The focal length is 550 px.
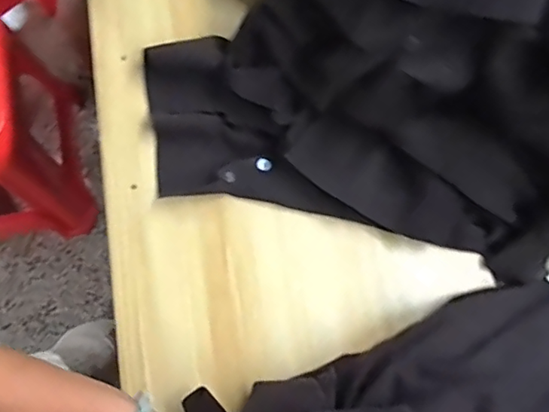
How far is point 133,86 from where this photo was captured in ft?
2.292

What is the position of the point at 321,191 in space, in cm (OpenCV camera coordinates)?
(5.5, -1.8, 68.9)

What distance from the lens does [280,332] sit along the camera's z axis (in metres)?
0.644

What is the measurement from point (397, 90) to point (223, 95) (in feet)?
0.659

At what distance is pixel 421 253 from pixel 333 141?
177 mm

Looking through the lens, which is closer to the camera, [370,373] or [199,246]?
[370,373]

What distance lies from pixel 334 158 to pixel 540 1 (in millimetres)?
250

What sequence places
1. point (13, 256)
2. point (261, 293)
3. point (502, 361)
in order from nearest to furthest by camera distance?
point (502, 361), point (261, 293), point (13, 256)

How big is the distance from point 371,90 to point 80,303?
3.196 ft

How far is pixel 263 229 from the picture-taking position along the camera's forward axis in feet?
2.233

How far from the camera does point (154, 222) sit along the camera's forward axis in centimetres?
65.6

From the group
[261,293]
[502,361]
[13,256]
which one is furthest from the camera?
[13,256]

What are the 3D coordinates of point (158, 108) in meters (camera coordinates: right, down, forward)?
(-0.148, -0.124, 0.683)

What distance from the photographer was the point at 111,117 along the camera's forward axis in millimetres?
692

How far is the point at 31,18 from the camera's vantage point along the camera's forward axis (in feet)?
4.645

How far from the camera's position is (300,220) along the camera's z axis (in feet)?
2.293

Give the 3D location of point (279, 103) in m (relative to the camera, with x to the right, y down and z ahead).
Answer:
(0.004, -0.125, 0.674)

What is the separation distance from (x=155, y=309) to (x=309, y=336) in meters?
0.180

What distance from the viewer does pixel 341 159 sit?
2.203 feet

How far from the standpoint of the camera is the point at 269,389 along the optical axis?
61.2 cm

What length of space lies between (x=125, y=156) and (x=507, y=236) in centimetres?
46.3

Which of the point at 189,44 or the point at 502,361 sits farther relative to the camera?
the point at 189,44

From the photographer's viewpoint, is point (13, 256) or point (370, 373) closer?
point (370, 373)
